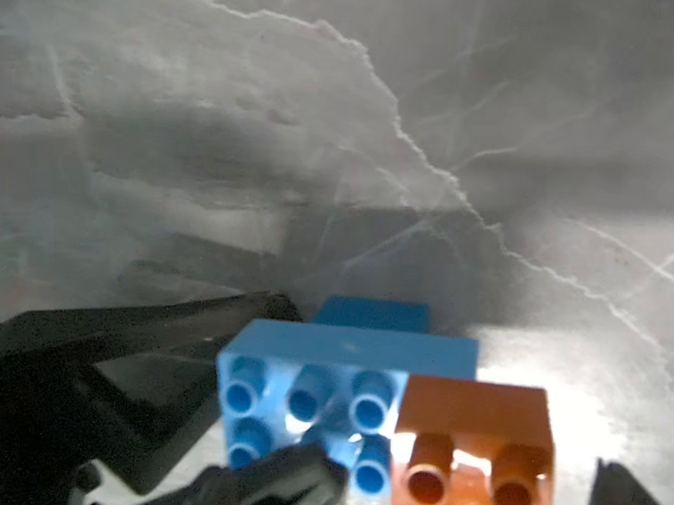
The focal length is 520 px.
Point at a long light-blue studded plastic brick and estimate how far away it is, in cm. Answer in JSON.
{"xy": [340, 356], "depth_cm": 12.3}
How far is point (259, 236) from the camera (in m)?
0.16
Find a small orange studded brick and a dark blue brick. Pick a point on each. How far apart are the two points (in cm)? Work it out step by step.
Small orange studded brick: at (471, 486), depth ≈ 10.2 cm
Dark blue brick: at (372, 313), depth ≈ 15.5 cm
Gap in the image plane ≈ 3.1 cm
Depth gap = 15.5 - 10.2 = 5.3 cm
Straight-line distance = √(gap in the image plane² + depth gap²) = √(3.1² + 5.3²) = 6.1 cm
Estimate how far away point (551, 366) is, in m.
0.15
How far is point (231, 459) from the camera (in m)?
0.13
